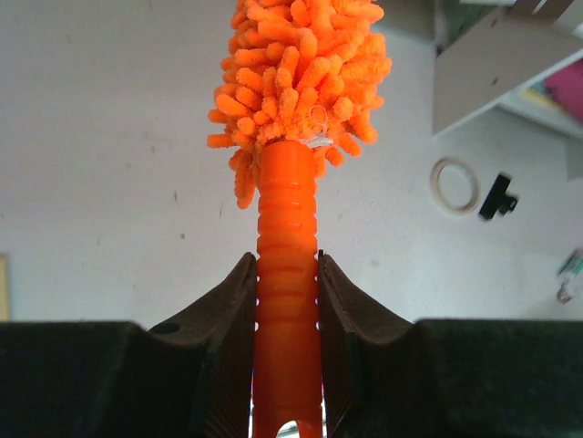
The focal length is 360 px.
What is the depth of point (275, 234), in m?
0.137
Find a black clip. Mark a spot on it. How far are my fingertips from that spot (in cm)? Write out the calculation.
Where the fingertips would meet: pixel (287, 261), depth ~ 14.9 cm
Black clip: pixel (503, 203), depth ~ 59.2 cm
Ahead = object depth - fingertip depth = 59.2 - 14.9 = 44.3 cm
Right of the fingertips ~ 35.5 cm
Down from the fingertips ~ -4.4 cm
Total distance = sqrt(ahead**2 + right**2 + down**2) = sqrt(44.3**2 + 35.5**2 + (-4.4)**2) = 56.9 cm
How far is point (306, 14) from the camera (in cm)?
15.6
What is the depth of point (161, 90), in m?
0.444
